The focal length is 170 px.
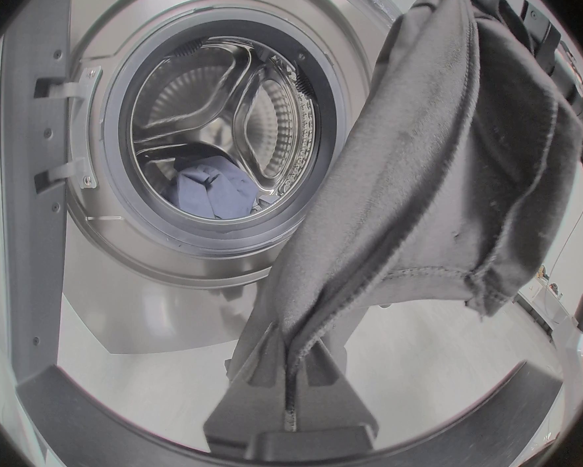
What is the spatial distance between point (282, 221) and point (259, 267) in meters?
0.09

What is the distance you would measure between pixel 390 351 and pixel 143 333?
2.279 feet

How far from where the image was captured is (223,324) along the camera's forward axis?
1.090 ft

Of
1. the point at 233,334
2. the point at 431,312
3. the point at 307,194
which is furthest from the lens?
the point at 431,312

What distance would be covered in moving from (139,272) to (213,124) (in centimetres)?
37.1

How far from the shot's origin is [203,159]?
36.4 cm

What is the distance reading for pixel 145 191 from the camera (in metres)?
0.19

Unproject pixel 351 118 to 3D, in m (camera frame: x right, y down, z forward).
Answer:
(0.097, -0.184, 0.234)

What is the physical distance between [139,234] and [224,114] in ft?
1.16

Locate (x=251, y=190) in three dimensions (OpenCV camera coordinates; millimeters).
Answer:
(-100, -109, 417)

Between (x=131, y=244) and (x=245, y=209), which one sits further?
(x=245, y=209)

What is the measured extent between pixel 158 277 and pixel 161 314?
9.0 centimetres

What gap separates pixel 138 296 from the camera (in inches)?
7.90

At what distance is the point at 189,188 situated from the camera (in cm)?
32.6

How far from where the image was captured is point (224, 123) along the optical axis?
370mm

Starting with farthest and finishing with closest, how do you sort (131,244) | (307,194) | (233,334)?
1. (233,334)
2. (307,194)
3. (131,244)

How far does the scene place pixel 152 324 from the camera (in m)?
0.24

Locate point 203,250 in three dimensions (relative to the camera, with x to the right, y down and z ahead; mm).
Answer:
(-127, 24, 231)

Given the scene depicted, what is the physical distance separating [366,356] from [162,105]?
2.918 ft

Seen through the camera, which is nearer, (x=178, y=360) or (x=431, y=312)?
(x=178, y=360)

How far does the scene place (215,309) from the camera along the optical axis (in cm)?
29.5

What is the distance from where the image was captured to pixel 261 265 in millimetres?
301

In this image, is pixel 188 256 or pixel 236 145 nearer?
pixel 188 256
